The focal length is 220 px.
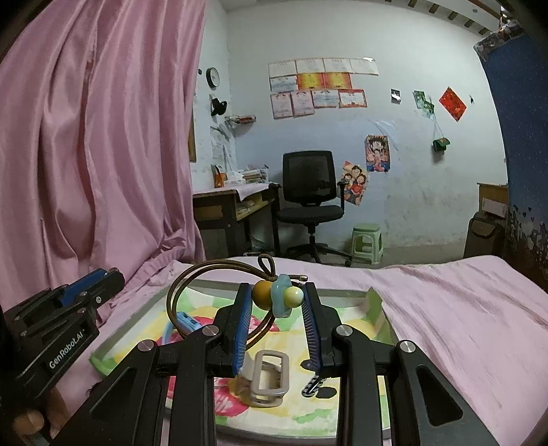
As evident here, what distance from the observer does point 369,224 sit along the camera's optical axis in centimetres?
183.8

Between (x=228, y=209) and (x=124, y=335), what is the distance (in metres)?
0.799

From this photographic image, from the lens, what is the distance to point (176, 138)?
845mm

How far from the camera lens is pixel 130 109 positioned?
0.623 metres

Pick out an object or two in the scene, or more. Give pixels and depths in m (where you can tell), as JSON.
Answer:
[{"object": "brown cord bracelet", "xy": [188, 289]}, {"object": "pink sheet", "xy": [466, 313]}, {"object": "striped clip", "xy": [309, 388], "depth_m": 0.174}]

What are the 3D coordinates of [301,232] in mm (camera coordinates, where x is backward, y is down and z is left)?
(-2080, 94, -265)

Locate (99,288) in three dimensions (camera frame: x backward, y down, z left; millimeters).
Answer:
(-125, 50, 139)

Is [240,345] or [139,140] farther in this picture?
[139,140]

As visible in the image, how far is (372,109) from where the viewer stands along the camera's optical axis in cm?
173.0

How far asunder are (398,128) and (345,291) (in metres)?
2.048

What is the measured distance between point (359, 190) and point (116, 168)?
188.9cm

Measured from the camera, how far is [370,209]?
1.926m

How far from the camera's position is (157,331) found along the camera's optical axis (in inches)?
9.96

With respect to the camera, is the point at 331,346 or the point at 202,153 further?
the point at 202,153

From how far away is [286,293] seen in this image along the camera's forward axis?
0.335 feet

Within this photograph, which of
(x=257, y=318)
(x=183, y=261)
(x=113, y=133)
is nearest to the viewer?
(x=257, y=318)

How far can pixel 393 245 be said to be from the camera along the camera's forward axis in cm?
194.3

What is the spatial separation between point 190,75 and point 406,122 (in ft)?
6.309
